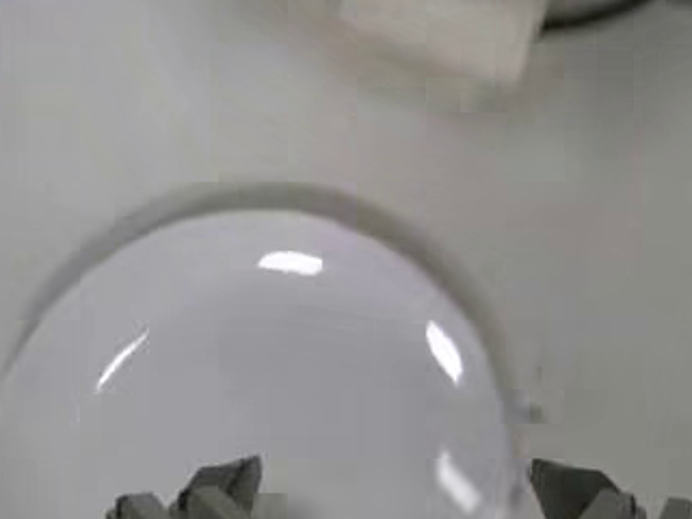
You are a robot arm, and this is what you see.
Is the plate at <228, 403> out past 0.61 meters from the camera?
No.
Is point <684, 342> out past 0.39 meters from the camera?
Yes.
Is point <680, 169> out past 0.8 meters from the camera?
No.
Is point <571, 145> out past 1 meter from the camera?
No.
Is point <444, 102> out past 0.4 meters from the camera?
Yes.
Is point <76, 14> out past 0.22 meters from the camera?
Yes.
